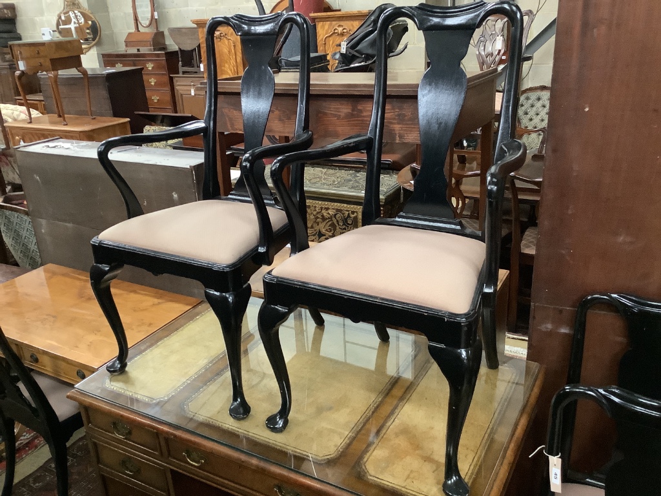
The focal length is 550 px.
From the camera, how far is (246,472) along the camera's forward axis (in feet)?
4.27

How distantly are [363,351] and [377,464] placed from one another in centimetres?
48

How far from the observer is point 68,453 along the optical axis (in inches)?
82.7

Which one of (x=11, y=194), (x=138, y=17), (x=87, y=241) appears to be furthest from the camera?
(x=138, y=17)

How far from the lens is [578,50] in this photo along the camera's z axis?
1.14m

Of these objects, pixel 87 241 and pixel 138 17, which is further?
pixel 138 17

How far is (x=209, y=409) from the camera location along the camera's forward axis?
1.42m

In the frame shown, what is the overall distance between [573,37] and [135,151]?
1.68 metres

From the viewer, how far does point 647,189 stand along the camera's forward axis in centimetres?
116

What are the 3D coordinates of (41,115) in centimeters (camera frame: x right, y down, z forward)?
(-239, -109, 452)

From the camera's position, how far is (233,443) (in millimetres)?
1295

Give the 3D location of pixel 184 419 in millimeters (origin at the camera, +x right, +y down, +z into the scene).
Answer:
(-373, 437, 1393)

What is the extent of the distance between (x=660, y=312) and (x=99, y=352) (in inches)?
67.0

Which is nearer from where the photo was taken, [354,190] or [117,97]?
[354,190]

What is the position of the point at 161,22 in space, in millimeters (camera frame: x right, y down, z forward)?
(-1838, -2440, 5926)

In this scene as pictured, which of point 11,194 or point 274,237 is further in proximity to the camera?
point 11,194

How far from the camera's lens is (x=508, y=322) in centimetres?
252

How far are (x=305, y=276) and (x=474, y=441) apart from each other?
0.56m

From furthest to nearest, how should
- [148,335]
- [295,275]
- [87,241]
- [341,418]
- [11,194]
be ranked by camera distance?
[11,194] → [87,241] → [148,335] → [341,418] → [295,275]

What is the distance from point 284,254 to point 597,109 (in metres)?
1.33

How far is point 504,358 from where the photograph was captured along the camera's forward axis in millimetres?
1539

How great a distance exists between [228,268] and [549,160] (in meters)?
0.77

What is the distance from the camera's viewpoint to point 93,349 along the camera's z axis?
1933 millimetres
